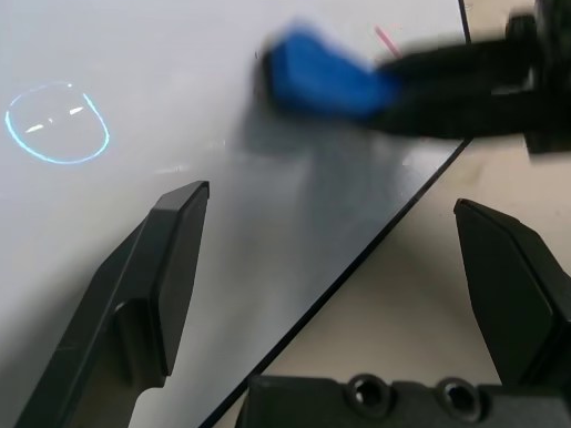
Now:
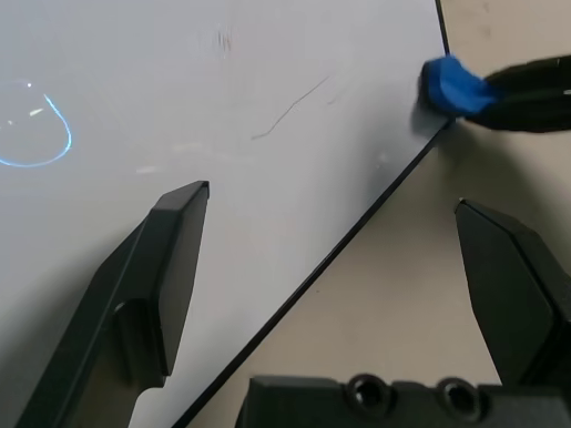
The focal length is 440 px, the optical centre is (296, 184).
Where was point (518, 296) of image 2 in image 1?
on the gripper
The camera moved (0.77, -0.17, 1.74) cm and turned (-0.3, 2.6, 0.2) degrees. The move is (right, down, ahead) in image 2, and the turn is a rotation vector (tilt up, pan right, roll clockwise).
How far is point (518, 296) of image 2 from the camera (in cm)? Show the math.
Match in image 1: it moves with the camera, so can't triangulate
Depth ~ 9.0 cm
